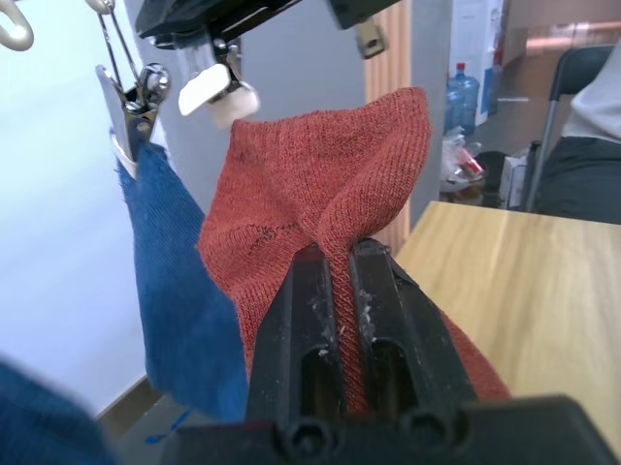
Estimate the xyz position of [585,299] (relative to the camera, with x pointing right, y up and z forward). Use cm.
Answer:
(22.7, -5.8, 31.3)

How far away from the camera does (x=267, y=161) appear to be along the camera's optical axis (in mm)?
126

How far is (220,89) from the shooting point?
0.475 feet

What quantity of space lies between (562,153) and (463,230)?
64.9 centimetres

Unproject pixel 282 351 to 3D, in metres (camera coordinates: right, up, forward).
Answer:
(-0.005, -0.021, 0.066)

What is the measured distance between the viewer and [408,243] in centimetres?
40.4

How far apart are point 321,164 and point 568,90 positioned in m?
1.082

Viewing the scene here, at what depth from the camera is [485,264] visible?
361 mm

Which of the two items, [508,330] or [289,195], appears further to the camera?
[508,330]

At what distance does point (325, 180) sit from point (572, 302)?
0.985ft

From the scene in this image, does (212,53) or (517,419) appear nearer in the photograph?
(517,419)

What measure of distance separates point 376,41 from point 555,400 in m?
0.135

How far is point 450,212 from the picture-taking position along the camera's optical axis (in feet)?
1.405

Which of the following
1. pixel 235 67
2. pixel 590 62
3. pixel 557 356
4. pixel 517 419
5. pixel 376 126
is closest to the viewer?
pixel 517 419

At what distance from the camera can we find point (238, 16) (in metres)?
0.137

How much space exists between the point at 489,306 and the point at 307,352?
301 millimetres

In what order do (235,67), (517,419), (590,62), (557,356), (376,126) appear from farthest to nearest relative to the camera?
(590,62) > (557,356) > (235,67) > (376,126) > (517,419)

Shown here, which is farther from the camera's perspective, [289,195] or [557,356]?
[557,356]

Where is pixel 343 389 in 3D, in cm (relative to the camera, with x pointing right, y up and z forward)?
(0.5, -2.7, 6.4)

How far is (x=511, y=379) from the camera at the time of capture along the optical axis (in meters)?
0.266

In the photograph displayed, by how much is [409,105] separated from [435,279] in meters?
0.277

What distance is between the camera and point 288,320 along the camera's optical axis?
0.072 metres

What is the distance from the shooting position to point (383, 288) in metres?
0.075
